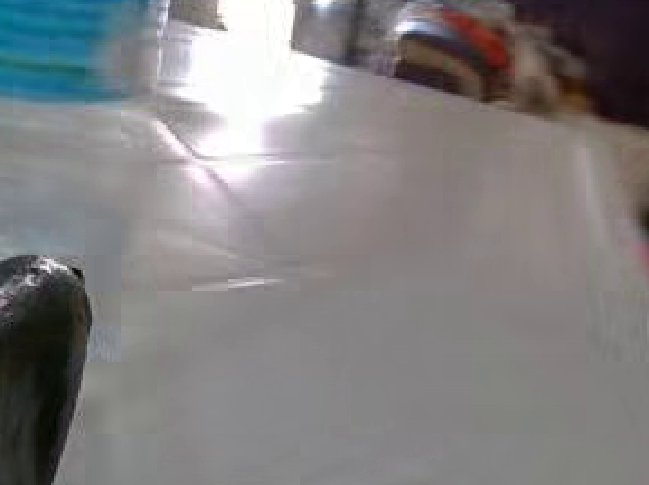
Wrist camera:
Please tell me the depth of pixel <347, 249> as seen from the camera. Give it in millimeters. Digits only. 390
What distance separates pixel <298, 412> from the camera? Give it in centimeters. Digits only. 26.9
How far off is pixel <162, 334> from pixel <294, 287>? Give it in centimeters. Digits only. 6.9
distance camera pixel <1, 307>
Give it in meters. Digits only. 0.081
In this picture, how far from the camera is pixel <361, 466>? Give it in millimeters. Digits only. 252
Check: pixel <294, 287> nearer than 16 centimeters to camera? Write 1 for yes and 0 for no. 0
